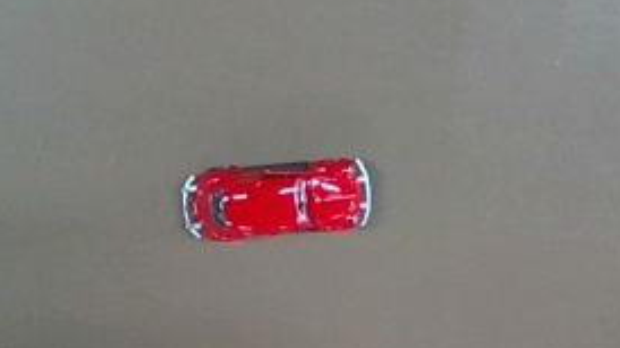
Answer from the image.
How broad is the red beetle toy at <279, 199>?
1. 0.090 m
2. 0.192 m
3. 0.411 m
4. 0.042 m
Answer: 4
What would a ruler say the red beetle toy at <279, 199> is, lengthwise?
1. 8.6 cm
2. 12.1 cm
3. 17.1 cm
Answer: 2
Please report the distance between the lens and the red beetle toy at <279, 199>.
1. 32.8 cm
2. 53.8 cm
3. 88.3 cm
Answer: 2
